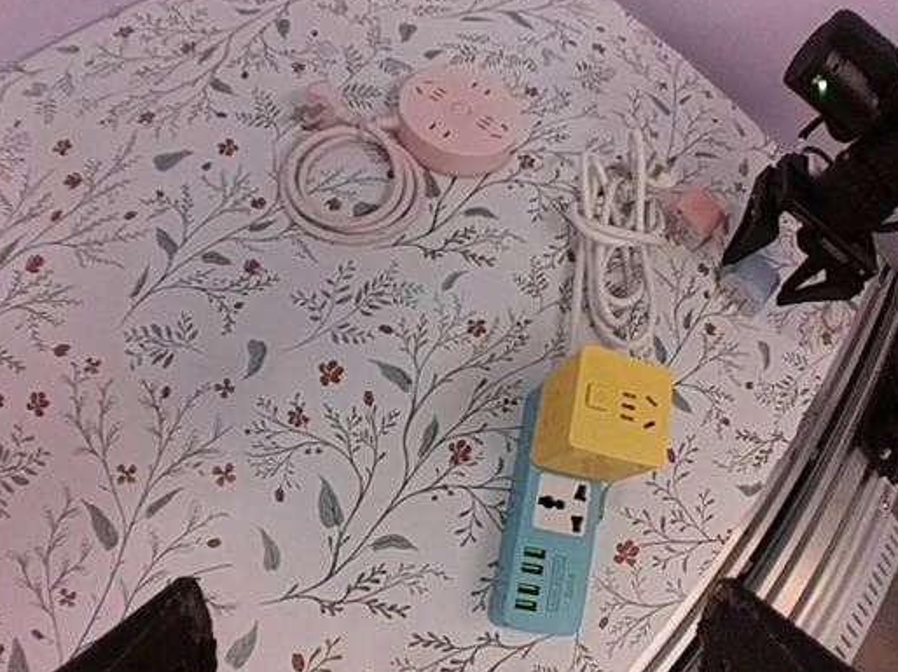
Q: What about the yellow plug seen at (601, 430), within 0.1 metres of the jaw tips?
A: Nope.
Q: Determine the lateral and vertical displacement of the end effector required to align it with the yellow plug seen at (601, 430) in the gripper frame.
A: Right 0.076 metres, down 0.093 metres.
